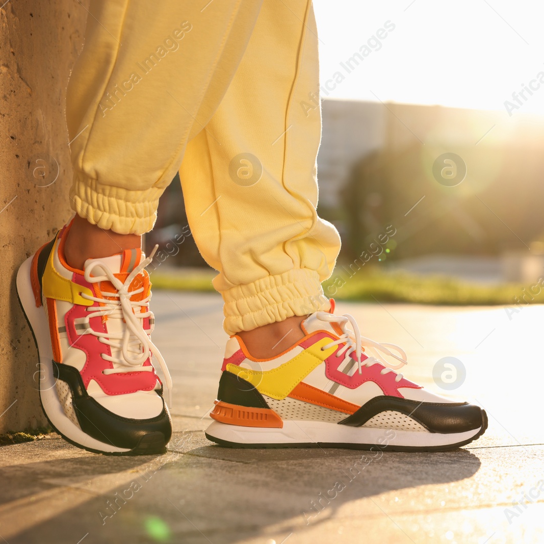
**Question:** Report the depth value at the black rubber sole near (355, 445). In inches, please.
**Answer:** 42.9 in

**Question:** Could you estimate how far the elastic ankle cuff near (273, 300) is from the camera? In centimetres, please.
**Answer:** 109.1 cm

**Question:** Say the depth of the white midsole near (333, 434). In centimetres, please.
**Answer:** 109.6 cm

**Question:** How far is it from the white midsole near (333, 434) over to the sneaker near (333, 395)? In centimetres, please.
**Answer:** 3.9 cm

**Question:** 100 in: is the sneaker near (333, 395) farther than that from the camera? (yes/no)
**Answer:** no

